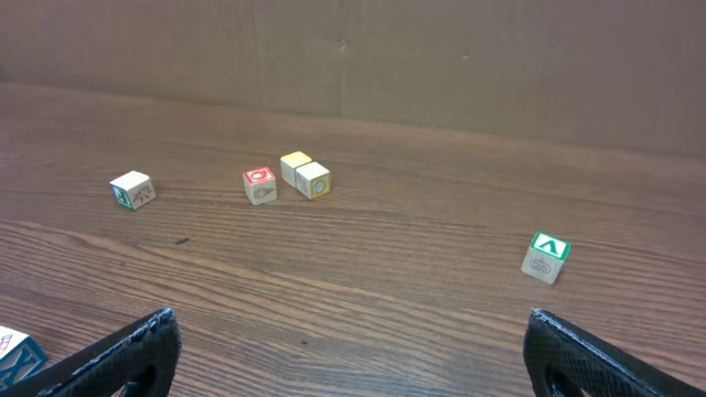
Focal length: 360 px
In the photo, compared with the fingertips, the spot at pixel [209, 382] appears lower.
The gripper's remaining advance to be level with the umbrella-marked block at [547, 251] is 18.9 cm.
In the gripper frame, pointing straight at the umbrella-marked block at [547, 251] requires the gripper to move down.
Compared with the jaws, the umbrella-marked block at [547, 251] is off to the right.
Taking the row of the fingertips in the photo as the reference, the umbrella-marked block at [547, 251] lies above it.
